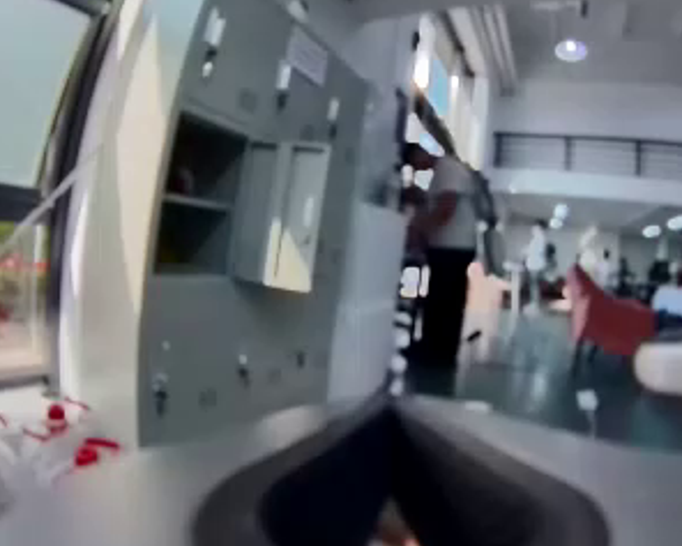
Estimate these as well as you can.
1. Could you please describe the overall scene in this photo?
This is a blurry view of a bright, high-ceilinged indoor space with a bank of grey metal units along the left side, one of which stands open. A person in a light top and dark trousers stands near the middle, and more people and some seating can be seen in the background. The dark tips of a gripper show at the bottom edge.
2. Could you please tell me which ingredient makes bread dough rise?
Yeast.
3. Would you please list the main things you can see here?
I can see grey lockers, several people, a reddish chair, windows, ceiling lights, a railing and some white and red items at the lower left.
4. Is the spot at pixel x=114, y=67 more distant from the camera than 0.42 m?
yep
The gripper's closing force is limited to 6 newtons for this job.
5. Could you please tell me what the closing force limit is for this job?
The closing force limit is 6 newtons.
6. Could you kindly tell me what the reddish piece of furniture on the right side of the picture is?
A chair.
